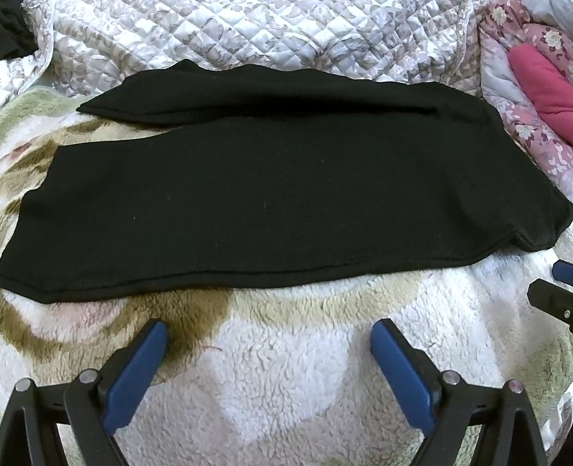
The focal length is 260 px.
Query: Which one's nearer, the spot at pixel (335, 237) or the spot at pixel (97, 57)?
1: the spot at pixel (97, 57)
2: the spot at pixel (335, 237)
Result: 2
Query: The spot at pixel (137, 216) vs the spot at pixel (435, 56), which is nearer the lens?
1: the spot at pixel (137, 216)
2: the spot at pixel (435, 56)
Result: 1
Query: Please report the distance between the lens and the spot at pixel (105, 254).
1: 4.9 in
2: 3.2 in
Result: 1
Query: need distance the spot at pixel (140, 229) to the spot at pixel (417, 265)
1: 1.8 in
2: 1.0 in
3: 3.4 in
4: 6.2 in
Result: 4
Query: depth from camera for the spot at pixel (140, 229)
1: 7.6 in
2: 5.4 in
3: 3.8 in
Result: 2
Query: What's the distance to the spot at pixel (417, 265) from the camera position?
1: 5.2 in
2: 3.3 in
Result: 1
